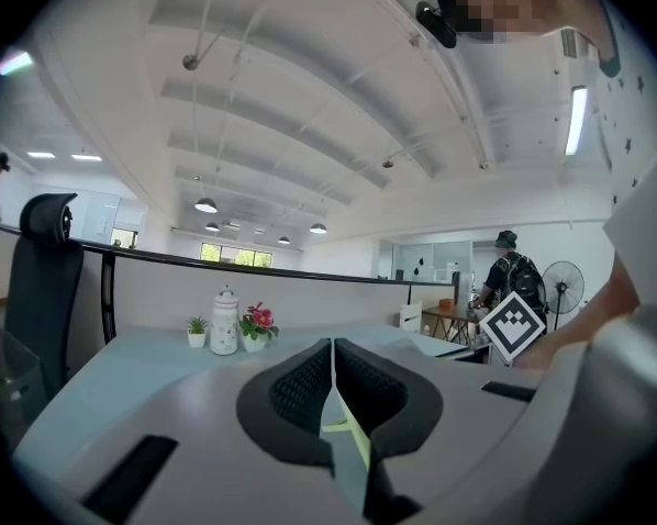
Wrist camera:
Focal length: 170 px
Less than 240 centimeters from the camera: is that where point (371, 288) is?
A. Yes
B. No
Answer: A
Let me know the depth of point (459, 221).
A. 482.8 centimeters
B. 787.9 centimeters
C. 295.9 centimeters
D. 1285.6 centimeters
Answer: C
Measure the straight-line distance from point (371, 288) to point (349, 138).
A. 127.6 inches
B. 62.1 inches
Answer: A
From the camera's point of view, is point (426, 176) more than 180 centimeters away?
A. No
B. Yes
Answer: B
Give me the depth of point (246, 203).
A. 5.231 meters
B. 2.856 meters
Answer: A
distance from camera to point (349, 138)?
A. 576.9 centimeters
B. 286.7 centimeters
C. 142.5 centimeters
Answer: B
